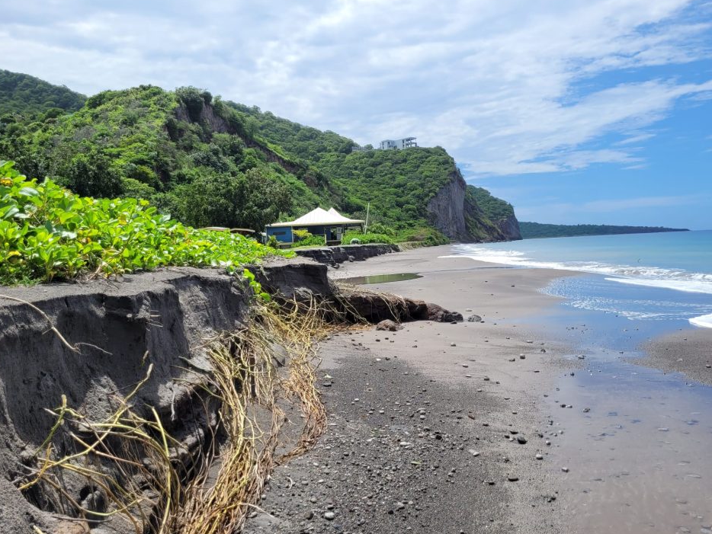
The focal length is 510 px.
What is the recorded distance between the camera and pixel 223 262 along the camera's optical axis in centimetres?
654

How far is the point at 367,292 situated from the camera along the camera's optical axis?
10978 millimetres

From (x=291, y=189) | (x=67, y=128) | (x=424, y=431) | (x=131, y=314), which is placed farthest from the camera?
(x=291, y=189)

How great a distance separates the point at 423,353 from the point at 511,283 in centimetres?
1250

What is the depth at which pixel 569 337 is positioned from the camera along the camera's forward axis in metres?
9.61

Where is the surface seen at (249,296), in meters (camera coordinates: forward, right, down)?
(7.20, -1.49, 0.42)

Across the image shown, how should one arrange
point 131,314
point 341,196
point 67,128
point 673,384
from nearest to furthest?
1. point 131,314
2. point 673,384
3. point 67,128
4. point 341,196

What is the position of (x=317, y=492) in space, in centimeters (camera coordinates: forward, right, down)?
(387, -29, 173)

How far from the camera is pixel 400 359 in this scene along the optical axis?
303 inches

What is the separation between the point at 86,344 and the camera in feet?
10.6

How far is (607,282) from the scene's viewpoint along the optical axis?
781 inches

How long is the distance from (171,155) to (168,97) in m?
13.2

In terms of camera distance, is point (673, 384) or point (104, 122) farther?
point (104, 122)

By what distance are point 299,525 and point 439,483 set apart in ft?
3.96

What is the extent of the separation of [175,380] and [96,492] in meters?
1.33

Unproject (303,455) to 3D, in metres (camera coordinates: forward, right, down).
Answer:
(4.48, -0.46, 1.66)

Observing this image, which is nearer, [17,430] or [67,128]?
[17,430]

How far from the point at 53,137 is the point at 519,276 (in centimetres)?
4357

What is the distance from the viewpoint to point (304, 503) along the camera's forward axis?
372 cm

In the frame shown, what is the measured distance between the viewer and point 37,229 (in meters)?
3.45

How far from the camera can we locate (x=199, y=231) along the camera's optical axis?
26.8 ft

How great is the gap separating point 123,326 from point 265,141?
235 feet

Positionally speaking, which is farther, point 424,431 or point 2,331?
point 424,431
